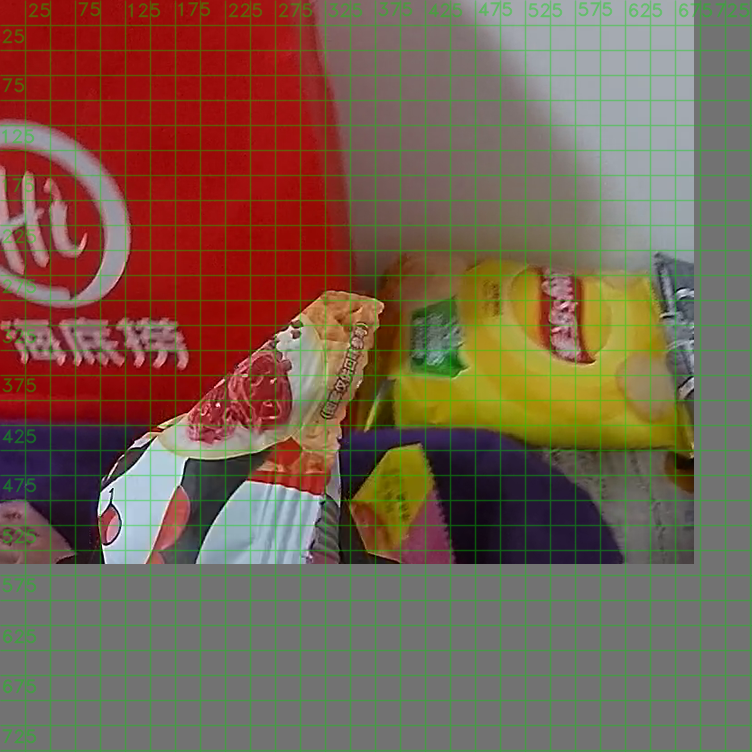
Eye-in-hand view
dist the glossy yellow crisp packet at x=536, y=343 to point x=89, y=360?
That's roughly 8.5 inches.
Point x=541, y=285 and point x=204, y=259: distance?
I'd say 7.4 inches.
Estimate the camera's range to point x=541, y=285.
Point x=541, y=285 sits about 11.6 inches away.
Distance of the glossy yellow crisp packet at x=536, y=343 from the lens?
Its depth is about 10.6 inches.
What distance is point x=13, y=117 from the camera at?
Point x=13, y=117 sits about 6.2 inches away.
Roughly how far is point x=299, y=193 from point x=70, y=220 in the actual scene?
approx 3.3 inches
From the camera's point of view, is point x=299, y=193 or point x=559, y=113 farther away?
Point x=559, y=113, by depth.
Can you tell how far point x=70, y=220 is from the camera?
Around 7.2 inches.
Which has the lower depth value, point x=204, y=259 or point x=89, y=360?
The nearer one is point x=204, y=259.
